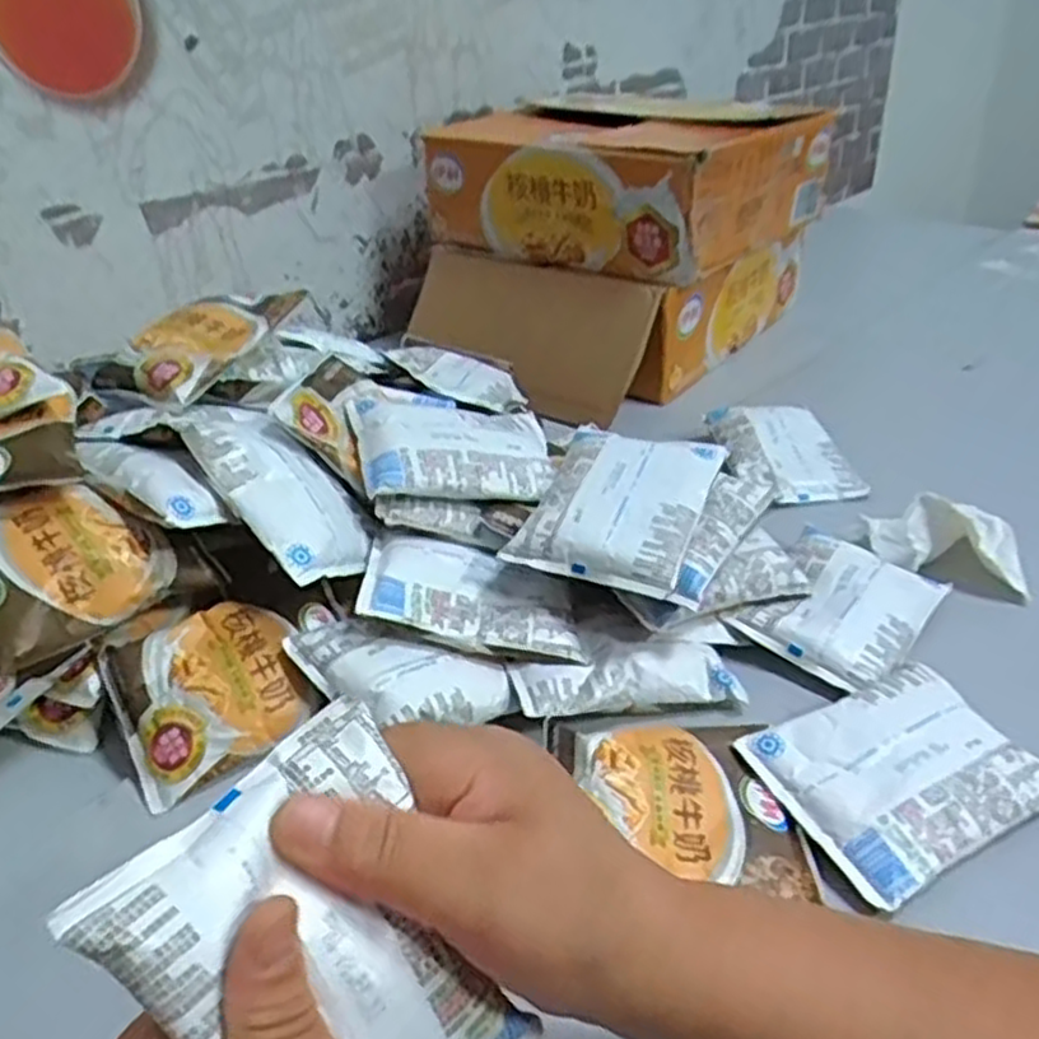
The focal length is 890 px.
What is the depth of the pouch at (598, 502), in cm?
51.5
